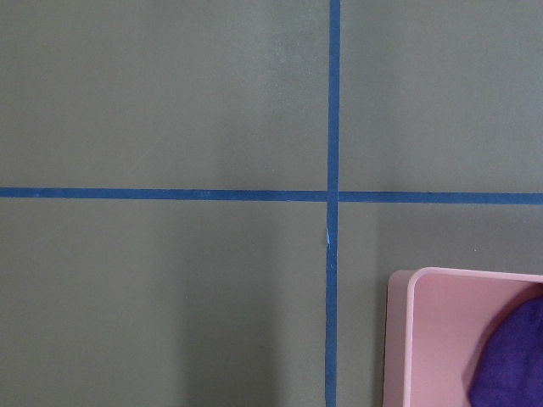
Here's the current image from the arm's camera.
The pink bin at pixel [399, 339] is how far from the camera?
0.285 m
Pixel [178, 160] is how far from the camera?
0.381 m
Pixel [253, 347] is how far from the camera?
0.360 m
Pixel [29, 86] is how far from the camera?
0.399 m
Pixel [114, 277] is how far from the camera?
0.375 m
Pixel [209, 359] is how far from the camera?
0.362 m
